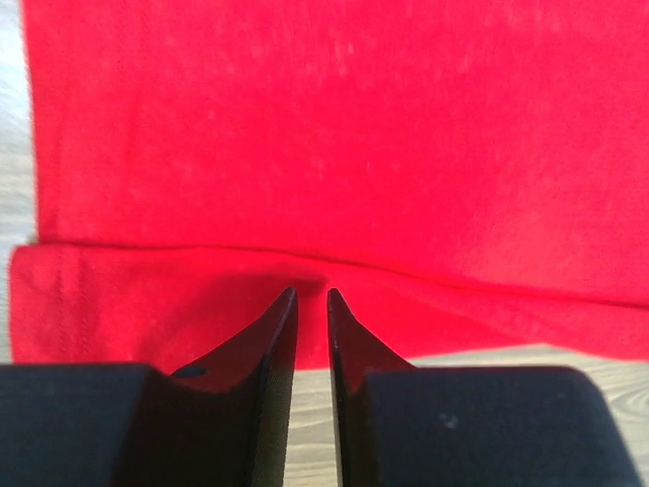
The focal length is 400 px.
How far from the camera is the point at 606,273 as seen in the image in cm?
20.6

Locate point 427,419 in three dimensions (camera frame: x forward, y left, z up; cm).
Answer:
(3.1, -0.8, -1.4)

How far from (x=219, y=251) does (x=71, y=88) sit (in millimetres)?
70

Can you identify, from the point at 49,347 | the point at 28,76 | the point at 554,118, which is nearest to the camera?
the point at 28,76

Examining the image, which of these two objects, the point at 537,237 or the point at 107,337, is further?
the point at 537,237

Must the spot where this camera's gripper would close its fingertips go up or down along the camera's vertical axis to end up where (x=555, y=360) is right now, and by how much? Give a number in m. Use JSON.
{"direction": "down", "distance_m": 0.043}

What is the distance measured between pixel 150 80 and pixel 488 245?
0.498 feet

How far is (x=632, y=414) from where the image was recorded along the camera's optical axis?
0.25 meters

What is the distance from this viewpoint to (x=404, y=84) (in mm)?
150

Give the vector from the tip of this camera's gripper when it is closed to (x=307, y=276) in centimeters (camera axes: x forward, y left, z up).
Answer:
(1.1, 0.1, 0.7)

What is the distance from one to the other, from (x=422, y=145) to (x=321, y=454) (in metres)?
0.15

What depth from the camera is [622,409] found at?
243mm

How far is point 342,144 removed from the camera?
0.15 m

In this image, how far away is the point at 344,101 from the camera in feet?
0.48

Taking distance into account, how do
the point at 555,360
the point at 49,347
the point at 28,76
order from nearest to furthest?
1. the point at 28,76
2. the point at 49,347
3. the point at 555,360

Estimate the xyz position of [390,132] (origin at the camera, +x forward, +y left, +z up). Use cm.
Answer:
(15.4, -2.5, 4.5)

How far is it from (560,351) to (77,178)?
0.24 metres

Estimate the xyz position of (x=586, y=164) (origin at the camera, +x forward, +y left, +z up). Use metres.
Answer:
(0.184, -0.121, 0.039)

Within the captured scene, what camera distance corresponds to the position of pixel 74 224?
0.439 ft

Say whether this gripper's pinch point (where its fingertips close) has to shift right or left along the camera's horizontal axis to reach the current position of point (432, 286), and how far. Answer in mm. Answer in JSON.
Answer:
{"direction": "right", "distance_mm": 53}

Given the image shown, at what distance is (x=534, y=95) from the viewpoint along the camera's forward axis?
0.17m

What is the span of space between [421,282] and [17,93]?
0.527 feet

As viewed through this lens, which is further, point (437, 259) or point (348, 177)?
point (437, 259)

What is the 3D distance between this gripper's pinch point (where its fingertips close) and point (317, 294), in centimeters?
1.6

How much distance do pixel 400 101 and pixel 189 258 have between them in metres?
0.10

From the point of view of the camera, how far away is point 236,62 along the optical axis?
134 millimetres

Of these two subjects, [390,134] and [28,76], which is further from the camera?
[390,134]
